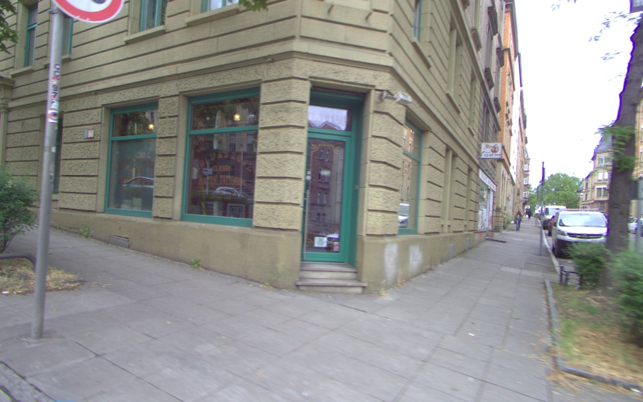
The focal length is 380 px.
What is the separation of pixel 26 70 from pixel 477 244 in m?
17.2

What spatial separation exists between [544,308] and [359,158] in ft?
12.8

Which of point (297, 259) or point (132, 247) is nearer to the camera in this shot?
point (297, 259)

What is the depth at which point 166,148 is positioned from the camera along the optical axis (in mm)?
7060

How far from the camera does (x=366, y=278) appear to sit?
5976 millimetres

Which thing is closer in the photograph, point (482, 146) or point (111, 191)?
point (111, 191)

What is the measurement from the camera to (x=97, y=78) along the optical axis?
27.6ft

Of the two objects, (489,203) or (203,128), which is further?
(489,203)

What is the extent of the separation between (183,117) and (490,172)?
689 inches

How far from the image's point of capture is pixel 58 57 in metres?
3.02

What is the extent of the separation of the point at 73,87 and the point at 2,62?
4.42 m

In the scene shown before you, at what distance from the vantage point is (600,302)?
6533 mm

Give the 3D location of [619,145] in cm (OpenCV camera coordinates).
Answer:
(514, -91, 674)

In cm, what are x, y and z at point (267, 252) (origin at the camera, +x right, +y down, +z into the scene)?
(-83, 76, 574)

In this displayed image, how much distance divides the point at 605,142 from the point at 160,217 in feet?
26.6

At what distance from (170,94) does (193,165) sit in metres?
1.35

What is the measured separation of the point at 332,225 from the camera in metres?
8.60

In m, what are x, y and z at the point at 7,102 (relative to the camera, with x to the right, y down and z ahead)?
(-8.97, -2.70, 10.43)

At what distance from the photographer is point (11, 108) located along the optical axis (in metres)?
10.3

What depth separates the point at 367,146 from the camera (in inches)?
241

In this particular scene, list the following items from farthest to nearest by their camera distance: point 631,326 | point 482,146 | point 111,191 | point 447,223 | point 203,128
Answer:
point 482,146 → point 447,223 → point 111,191 → point 203,128 → point 631,326

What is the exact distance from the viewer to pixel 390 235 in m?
6.62

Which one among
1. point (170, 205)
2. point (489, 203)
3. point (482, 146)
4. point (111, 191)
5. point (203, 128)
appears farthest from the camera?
point (489, 203)
